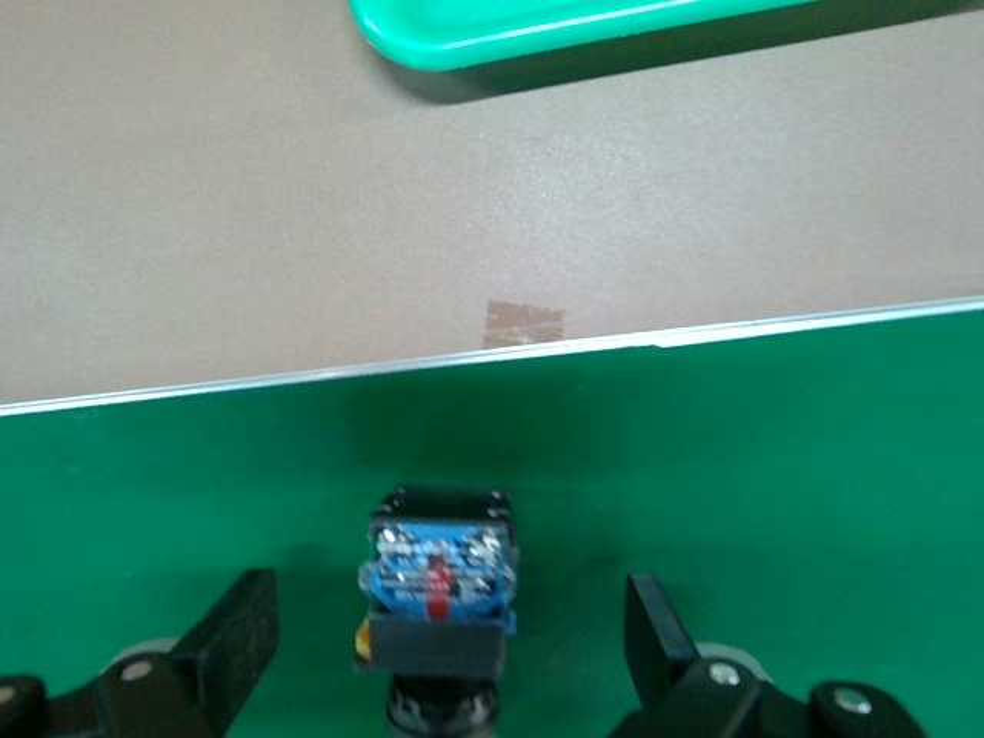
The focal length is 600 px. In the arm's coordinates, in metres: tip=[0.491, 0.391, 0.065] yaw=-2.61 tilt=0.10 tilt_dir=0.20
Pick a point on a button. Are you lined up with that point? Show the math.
Button: at (440, 575)
Where the gripper would land: (456, 588)
Gap right in the picture ≈ 0.000 m
Gap up in the picture ≈ 0.015 m
Picture right, in the arm's axes = (cos(yaw), sin(yaw)) = (cos(-2.61), sin(-2.61)) = (-0.862, -0.507)
Picture up, in the arm's axes = (-sin(yaw), cos(yaw)) = (0.507, -0.862)
Move = gap right × picture right + gap up × picture up = 0.000 × (-0.862, -0.507) + 0.015 × (0.507, -0.862) = (0.008, -0.013) m
Goal = tip + move = (0.491, 0.391) + (0.008, -0.013) = (0.499, 0.378) m
Distance to move = √(0.008² + (-0.013)²) = 0.015 m
Lined up (within 0.02 m)? 0.015 < 0.02, so yes
